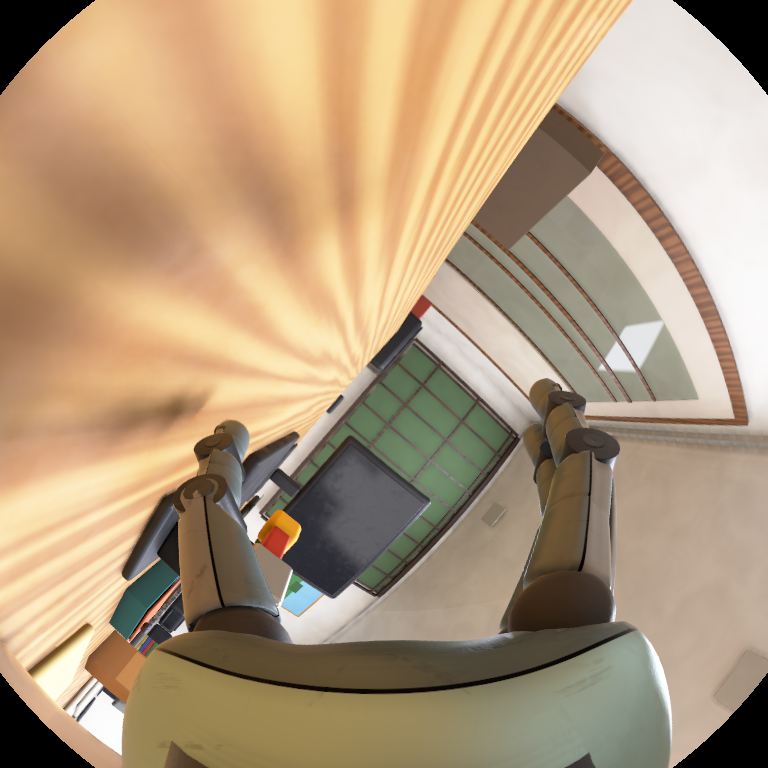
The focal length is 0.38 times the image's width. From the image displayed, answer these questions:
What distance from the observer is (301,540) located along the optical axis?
97.2cm

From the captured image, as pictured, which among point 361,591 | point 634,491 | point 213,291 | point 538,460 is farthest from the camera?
point 361,591

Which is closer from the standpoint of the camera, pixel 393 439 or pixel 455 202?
pixel 455 202

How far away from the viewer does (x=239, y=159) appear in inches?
1.87

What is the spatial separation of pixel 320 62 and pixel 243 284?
0.08 metres

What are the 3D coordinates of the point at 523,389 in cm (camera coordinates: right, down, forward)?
(162.0, 6.4, 309.9)

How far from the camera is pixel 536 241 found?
1.39 metres

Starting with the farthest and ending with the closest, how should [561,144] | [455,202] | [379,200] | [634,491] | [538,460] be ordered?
[634,491], [561,144], [455,202], [379,200], [538,460]

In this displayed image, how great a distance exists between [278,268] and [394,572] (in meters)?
4.21

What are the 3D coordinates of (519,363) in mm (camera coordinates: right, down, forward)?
(1377, -208, 2721)

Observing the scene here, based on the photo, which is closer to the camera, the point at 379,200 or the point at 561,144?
the point at 379,200

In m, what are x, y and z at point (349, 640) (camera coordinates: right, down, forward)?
(-0.492, 3.659, 2.968)

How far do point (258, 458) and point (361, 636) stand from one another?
4210 millimetres

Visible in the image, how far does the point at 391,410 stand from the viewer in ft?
11.55

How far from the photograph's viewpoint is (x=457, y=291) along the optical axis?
2516 millimetres

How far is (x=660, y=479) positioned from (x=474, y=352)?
256.4 centimetres

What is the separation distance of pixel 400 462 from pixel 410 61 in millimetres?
3614

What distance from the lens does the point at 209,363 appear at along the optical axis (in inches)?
4.35

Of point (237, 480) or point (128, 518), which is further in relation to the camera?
point (128, 518)

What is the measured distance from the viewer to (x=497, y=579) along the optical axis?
221.8cm

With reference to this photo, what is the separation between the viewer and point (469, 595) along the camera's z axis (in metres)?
2.31

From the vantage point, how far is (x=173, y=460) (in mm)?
137

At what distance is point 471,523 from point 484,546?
547 millimetres
